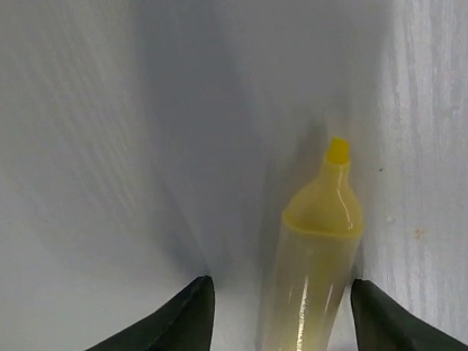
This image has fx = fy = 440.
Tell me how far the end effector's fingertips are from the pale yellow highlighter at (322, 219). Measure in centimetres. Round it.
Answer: I estimate 4cm.
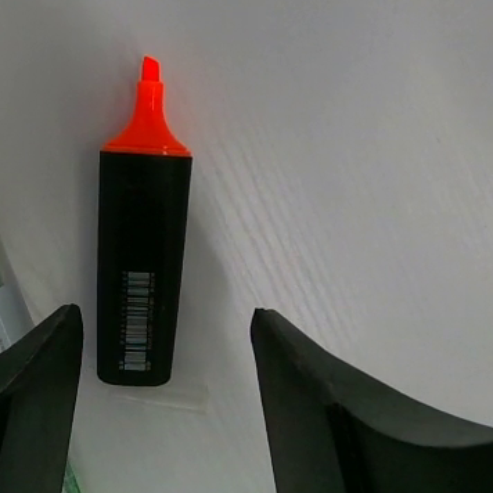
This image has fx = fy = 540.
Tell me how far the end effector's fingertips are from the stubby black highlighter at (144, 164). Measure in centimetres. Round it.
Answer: I estimate 5cm.
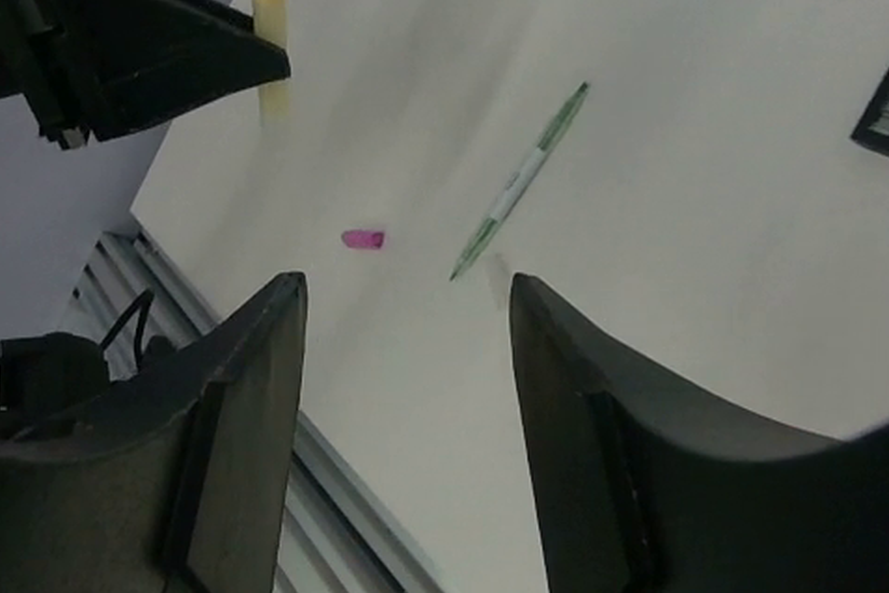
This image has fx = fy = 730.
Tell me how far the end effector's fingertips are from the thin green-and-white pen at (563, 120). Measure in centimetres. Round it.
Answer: I estimate 29cm.
